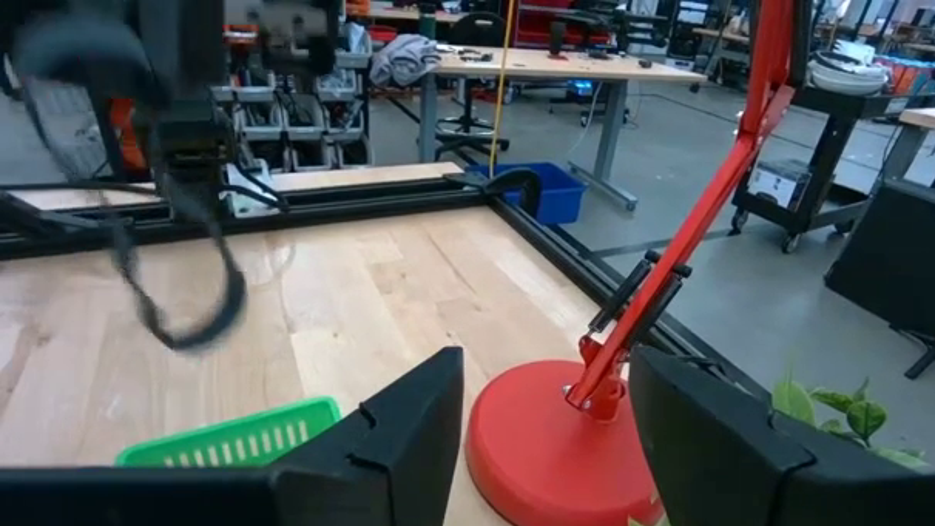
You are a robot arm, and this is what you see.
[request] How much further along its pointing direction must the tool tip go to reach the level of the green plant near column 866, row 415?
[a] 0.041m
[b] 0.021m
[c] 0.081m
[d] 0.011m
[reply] c
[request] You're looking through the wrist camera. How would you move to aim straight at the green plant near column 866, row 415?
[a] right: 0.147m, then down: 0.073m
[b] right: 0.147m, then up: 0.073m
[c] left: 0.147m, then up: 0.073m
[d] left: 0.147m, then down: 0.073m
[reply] a
